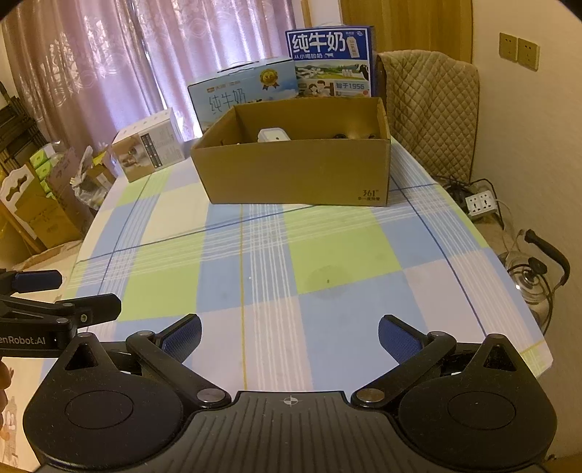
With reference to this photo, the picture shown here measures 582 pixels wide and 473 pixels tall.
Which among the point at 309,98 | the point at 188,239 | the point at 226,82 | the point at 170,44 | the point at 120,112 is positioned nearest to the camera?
the point at 188,239

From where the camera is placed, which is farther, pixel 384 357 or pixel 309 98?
pixel 309 98

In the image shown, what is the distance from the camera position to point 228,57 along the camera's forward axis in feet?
4.093

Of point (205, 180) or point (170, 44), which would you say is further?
point (170, 44)

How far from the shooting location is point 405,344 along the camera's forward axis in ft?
0.322

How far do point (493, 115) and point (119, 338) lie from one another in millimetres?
1196

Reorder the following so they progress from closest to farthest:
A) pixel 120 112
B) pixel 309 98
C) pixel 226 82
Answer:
pixel 309 98 → pixel 226 82 → pixel 120 112

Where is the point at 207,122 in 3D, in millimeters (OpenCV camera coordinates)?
(-215, -336, 630)

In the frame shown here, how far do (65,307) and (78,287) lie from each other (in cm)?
44.4

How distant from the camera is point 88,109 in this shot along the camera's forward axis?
1.206 metres

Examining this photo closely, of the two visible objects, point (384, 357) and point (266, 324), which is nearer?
point (384, 357)

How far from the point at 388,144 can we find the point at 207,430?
0.399m

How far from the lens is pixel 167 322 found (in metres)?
0.359

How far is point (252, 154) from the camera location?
416mm

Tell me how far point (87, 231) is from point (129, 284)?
1061 mm

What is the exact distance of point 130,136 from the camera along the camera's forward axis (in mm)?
581

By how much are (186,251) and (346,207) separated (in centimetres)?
28.9

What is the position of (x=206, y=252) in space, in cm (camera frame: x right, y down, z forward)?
(-14.1, 0.1, 44.2)

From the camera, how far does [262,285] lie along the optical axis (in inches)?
14.90

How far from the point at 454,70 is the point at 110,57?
1737mm

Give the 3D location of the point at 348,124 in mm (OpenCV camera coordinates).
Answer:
(127, -281, 544)

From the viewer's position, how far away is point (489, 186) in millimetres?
805

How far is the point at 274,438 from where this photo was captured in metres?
0.044
